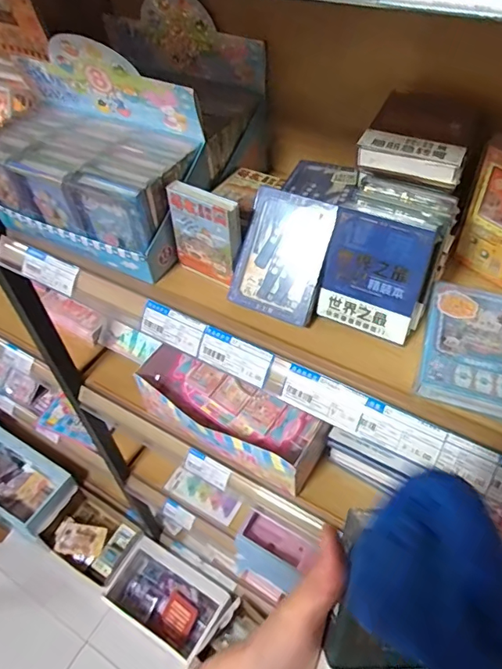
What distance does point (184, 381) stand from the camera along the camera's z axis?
803 millimetres

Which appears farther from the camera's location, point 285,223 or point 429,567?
point 285,223

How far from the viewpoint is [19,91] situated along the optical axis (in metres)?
0.625

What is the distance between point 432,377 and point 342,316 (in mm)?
115

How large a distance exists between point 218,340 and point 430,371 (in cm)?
20.9

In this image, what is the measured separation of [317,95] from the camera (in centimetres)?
57.6

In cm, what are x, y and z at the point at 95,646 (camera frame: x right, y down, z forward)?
(-43.0, 85.8, 146.0)

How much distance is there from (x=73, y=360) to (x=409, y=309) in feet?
2.251

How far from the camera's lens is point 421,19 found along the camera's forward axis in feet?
1.500

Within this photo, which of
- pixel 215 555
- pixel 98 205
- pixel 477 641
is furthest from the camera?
pixel 215 555

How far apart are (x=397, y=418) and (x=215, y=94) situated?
0.499 m

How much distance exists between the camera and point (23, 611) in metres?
1.517

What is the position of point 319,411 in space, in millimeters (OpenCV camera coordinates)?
(65, 70, 466)

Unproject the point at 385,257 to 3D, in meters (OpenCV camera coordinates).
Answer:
(0.125, -0.073, 0.444)

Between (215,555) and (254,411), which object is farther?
(215,555)

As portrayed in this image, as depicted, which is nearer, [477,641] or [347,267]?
[477,641]

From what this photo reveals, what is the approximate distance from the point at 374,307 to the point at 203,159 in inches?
10.50

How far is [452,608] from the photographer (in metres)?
0.221

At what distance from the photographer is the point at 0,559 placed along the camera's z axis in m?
1.557

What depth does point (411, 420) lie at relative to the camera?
1.421 feet

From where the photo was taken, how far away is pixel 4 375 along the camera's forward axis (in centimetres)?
138.0

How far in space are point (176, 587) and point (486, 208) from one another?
134.5 cm

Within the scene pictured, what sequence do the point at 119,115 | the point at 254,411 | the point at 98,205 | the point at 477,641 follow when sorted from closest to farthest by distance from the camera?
the point at 477,641 < the point at 98,205 < the point at 119,115 < the point at 254,411
